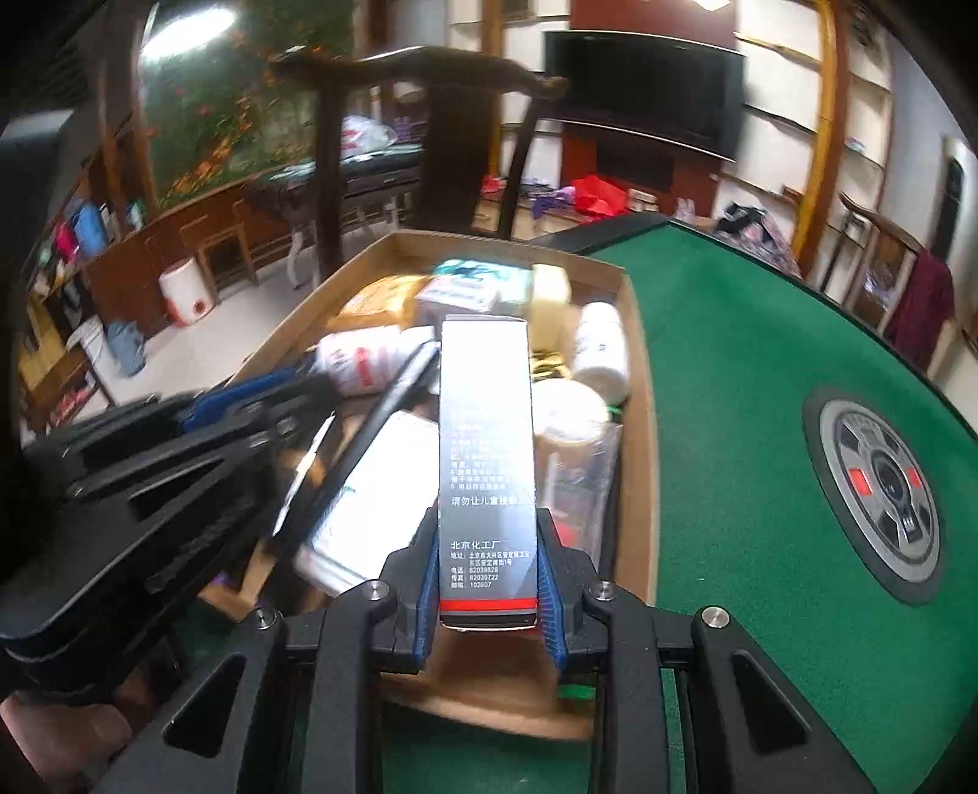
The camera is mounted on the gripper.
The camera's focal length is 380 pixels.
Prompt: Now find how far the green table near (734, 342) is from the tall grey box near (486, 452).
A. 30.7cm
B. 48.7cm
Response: A

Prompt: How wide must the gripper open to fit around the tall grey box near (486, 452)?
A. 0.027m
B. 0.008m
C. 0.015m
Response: A

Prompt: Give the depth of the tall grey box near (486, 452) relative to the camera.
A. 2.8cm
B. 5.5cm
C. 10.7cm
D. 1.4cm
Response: C

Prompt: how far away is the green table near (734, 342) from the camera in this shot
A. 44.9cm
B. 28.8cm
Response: B

